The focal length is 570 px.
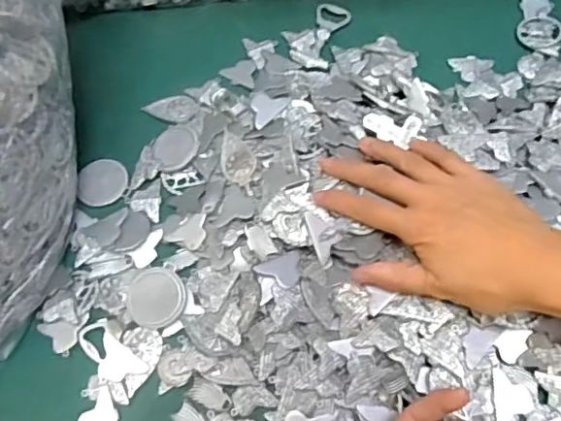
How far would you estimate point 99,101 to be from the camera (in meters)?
0.459

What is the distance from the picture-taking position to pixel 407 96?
440 millimetres

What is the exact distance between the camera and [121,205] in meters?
0.430

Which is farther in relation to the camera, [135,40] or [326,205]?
[135,40]

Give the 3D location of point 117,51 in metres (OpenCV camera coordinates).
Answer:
(-0.135, -0.131, 0.473)

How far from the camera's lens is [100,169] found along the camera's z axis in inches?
17.40

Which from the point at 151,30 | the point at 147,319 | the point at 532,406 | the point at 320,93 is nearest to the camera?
the point at 532,406

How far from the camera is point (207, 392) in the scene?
36.7 centimetres

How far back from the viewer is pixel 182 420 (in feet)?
1.175

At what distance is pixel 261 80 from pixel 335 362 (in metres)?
0.234

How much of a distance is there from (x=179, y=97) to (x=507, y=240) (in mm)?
275

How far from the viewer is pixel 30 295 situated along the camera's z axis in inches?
14.84

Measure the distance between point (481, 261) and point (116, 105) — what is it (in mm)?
302

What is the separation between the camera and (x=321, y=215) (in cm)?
38.8

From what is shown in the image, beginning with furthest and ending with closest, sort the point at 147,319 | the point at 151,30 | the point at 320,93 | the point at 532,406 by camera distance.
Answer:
the point at 151,30 → the point at 320,93 → the point at 147,319 → the point at 532,406

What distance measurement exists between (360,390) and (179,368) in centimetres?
11.6

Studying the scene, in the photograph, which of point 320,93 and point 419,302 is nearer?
point 419,302

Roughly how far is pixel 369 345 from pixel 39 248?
0.221 metres

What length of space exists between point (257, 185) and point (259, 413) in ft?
0.499

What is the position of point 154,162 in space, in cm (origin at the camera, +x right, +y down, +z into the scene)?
(-9.5, -3.6, 43.4)

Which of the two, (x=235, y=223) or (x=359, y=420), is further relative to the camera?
(x=235, y=223)

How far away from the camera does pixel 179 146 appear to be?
0.438m

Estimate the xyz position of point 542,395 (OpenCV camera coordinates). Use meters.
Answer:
(0.162, 0.114, 0.354)
